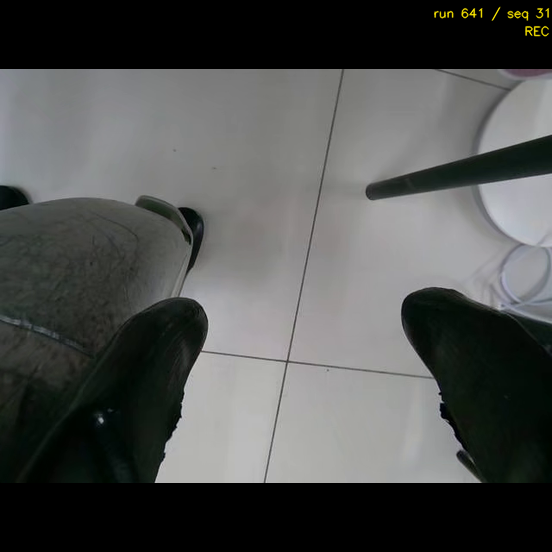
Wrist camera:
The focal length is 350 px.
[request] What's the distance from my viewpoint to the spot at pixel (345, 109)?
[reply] In camera coordinates, the spot at pixel (345, 109) has a depth of 0.599m.
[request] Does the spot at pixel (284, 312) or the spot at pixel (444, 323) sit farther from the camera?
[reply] Of the spot at pixel (284, 312) and the spot at pixel (444, 323), the one sitting further away is the spot at pixel (284, 312).
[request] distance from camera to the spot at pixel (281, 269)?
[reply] Measured from the camera, the spot at pixel (281, 269) is 0.611m away.
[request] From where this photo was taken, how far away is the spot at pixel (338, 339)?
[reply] Measured from the camera, the spot at pixel (338, 339) is 0.648m away.
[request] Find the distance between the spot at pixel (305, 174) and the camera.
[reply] The distance from the camera to the spot at pixel (305, 174) comes out to 0.601m.
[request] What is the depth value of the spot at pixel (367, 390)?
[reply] Relative to the camera, the spot at pixel (367, 390) sits at a depth of 0.680m.
